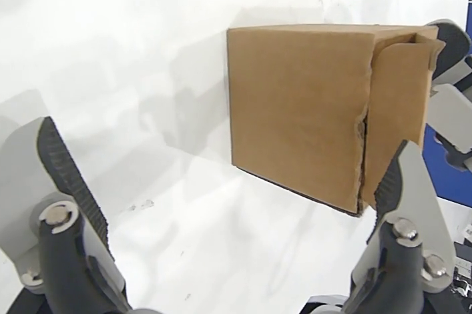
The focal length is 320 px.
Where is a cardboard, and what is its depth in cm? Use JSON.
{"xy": [324, 105], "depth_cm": 14.2}
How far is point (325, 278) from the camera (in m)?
0.352
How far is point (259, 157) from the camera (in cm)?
17.9
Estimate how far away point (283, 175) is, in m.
0.170
